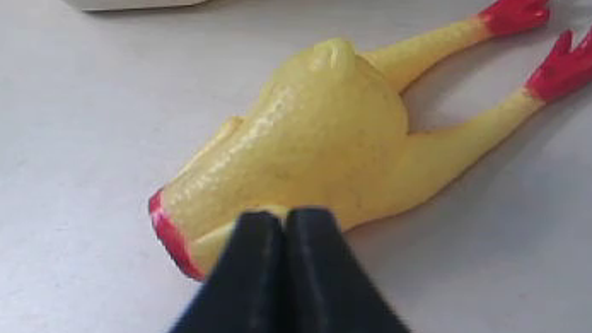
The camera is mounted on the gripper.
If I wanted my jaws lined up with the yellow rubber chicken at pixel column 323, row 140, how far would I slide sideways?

2.0 centimeters to the right

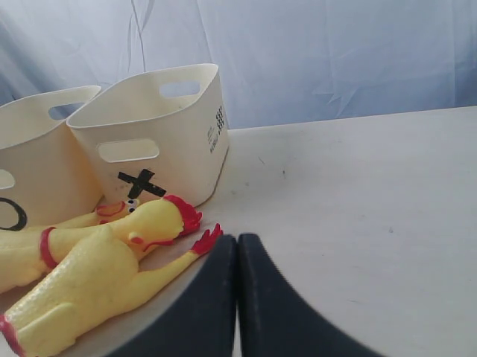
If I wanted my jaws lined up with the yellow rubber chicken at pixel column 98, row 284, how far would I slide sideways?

12.5 centimeters to the left

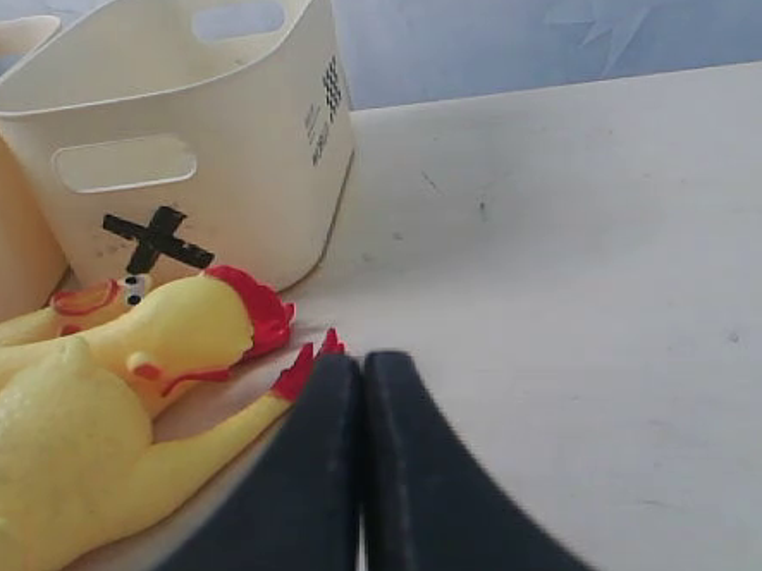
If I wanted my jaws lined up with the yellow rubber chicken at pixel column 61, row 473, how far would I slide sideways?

11.8 centimeters to the left

